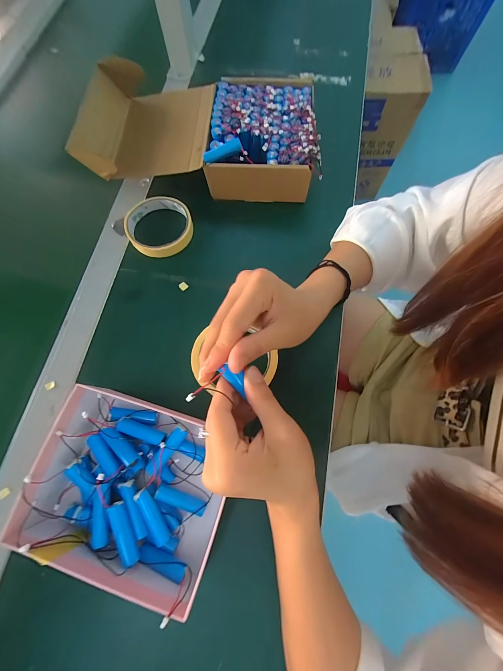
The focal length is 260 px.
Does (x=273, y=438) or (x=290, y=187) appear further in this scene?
(x=290, y=187)

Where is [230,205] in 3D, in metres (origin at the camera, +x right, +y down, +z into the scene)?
(-0.031, -0.187, 0.378)

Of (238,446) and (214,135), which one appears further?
(214,135)

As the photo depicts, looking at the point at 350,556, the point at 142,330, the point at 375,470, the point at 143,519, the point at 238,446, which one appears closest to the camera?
the point at 238,446

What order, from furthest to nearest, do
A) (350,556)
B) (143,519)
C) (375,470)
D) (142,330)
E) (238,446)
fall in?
(350,556), (375,470), (142,330), (143,519), (238,446)

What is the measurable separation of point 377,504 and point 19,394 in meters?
0.57

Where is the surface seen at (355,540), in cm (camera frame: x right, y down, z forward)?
(25.1, 49.3, 62.9)

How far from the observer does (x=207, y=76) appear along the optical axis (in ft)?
1.59

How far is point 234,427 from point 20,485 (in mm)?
264

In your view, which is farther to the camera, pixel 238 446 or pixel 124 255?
pixel 124 255

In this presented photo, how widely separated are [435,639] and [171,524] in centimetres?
24.4

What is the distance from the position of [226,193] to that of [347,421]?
400 mm

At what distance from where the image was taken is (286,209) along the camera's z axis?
0.38 m

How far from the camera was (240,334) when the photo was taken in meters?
0.19

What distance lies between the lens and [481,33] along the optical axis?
138.3cm

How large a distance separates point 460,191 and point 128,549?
1.476 feet

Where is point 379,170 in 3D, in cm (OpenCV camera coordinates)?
(56.2, -72.2, 115.0)

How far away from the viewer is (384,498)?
1.214 feet

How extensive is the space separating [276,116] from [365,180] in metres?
1.06

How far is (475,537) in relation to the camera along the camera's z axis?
0.548 ft

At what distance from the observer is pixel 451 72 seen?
1.50 m

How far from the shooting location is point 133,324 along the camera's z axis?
0.32 metres

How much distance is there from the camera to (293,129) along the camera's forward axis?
13.30 inches
